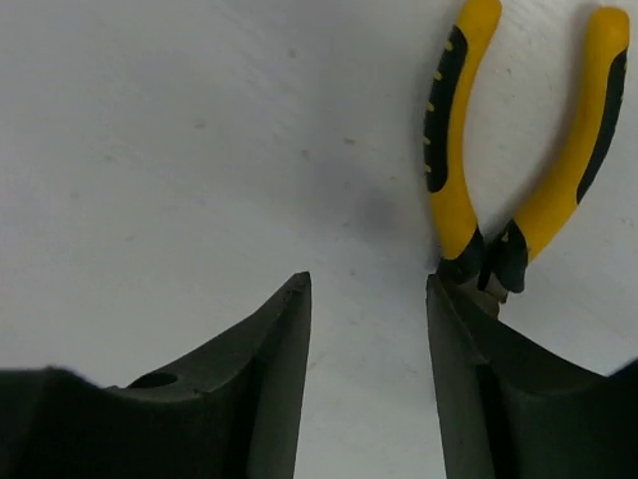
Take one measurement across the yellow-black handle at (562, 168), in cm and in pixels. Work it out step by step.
Real size ≈ 8.5 cm
Opposite edges: (510, 289), (628, 17)
Size in the image = √((628 - 510)² + (289 - 17)²) = 296 px
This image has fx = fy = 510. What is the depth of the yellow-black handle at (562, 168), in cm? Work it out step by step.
Depth = focal length · real size / size in the image = 510 · 8.5 / 296 = 14.6 cm
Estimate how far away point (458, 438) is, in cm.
9.6
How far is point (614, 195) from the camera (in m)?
0.17
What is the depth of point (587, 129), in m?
0.14
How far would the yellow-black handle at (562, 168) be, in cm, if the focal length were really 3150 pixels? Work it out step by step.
Depth = focal length · real size / size in the image = 3150 · 8.5 / 296 = 90.5 cm
